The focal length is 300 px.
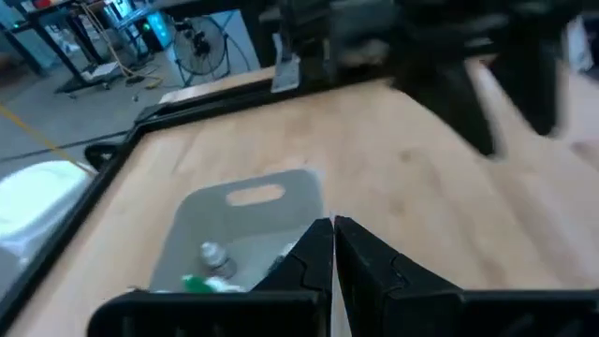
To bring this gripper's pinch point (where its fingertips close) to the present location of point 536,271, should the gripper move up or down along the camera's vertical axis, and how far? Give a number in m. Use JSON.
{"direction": "down", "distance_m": 0.061}

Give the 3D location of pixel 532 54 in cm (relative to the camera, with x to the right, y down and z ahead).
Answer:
(14.0, -7.1, 18.2)

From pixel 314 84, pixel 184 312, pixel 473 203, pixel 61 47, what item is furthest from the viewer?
pixel 61 47

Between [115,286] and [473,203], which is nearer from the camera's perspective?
[473,203]

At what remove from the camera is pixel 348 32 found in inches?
6.08

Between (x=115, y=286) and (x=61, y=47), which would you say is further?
(x=61, y=47)

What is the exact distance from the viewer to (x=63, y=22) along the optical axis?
377.9 cm

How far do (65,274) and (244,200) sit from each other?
238 millimetres

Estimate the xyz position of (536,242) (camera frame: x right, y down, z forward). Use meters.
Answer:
(0.201, 0.061, 0.257)

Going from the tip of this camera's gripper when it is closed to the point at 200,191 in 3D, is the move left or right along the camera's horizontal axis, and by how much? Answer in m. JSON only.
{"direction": "left", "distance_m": 0.109}

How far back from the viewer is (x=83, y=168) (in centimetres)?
106.8

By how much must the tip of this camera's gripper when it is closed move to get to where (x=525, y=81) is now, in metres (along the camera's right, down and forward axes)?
(0.131, -0.076, 0.079)

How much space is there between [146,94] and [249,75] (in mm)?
3132

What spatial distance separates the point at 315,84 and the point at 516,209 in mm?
373

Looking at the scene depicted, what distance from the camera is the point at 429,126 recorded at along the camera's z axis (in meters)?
0.408

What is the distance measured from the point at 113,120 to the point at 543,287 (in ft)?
11.462

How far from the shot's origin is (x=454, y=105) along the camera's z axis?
0.178 m

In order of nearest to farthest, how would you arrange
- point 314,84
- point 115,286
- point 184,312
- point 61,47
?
1. point 184,312
2. point 115,286
3. point 314,84
4. point 61,47

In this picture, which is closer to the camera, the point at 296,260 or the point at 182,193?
the point at 296,260

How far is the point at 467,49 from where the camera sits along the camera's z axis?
16.4cm

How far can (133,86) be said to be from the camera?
11.818ft

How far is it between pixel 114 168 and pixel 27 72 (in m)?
6.216

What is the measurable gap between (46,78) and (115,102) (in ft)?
9.091

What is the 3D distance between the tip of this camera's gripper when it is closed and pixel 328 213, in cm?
23.3

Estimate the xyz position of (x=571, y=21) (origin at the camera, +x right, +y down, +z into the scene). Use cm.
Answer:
(15.0, -8.4, 16.8)

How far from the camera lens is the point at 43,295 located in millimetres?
357

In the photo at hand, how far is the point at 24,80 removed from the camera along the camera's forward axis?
17.063ft
